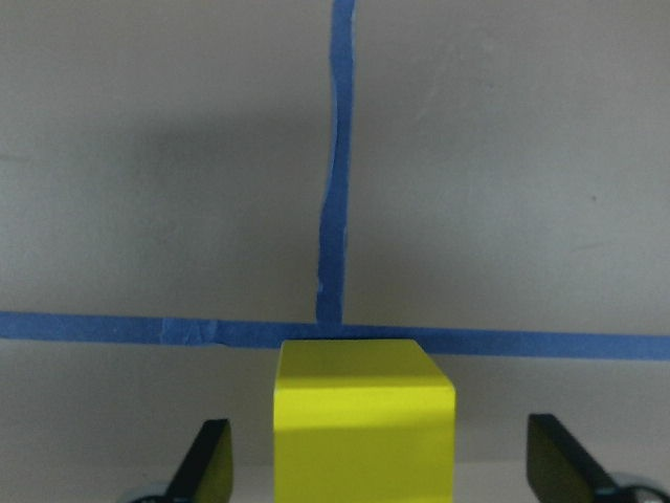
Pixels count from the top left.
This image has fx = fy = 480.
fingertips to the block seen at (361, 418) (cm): 3
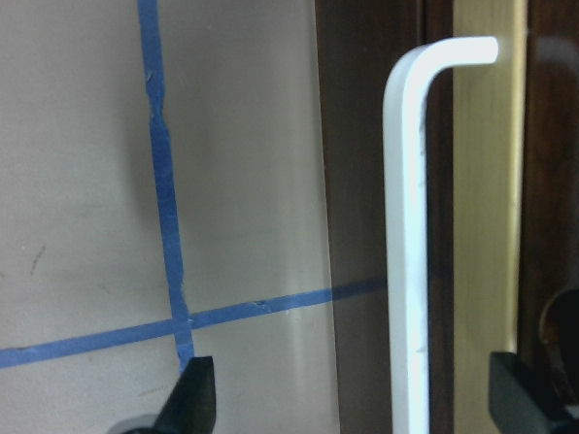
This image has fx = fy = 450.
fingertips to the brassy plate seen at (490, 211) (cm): 7
